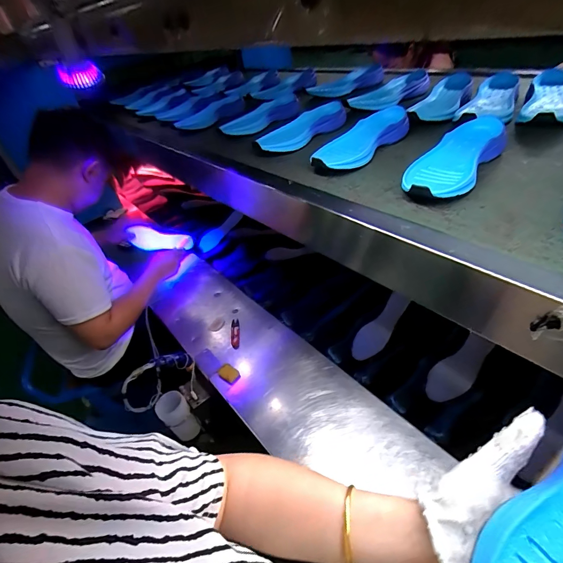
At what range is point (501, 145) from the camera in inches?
21.47

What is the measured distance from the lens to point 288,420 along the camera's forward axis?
72.6cm

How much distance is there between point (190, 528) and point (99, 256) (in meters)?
0.894

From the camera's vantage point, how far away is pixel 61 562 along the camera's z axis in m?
0.164

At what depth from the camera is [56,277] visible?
2.895ft

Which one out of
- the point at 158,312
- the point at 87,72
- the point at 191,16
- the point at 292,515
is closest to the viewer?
the point at 292,515

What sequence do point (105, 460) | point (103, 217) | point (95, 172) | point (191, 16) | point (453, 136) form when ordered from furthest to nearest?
point (103, 217) > point (95, 172) > point (453, 136) > point (191, 16) > point (105, 460)

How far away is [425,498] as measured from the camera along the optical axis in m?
0.270

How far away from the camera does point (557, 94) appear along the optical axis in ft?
2.205

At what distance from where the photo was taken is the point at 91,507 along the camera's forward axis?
7.26 inches

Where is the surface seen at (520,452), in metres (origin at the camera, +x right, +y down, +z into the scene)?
(0.180, 0.129, 0.257)

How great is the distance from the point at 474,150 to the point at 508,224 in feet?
0.608

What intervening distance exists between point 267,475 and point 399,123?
64.6 centimetres

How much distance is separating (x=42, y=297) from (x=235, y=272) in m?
0.613

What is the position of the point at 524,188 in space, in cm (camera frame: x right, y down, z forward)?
(33.7, -12.9, 47.3)

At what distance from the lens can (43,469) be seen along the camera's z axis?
179 mm

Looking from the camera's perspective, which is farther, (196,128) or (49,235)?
(196,128)

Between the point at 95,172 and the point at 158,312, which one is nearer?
the point at 95,172

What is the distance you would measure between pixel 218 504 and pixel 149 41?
22.32 inches

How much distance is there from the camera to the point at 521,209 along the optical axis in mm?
435

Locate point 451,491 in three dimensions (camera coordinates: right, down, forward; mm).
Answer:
(133, 164, 266)

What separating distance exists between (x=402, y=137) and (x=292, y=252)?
0.502 metres

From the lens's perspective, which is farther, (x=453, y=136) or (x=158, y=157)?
(x=158, y=157)
